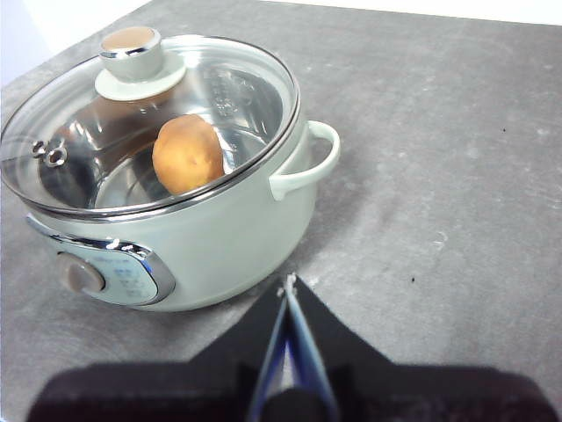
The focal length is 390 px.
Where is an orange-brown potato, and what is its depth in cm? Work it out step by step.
Location: (188, 154)
Edges: (153, 164), (219, 142)
Size in pixels = √((219 - 153)² + (164 - 142)²) = 70 px
True size ≈ 6.1 cm
Distance = focal length × true size / size in pixels = 390 × 6.1 / 70 = 34.0 cm
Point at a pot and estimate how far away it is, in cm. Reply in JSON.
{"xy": [227, 236], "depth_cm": 28.4}
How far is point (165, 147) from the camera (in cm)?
34.9
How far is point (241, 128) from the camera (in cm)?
41.9
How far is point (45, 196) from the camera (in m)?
0.293
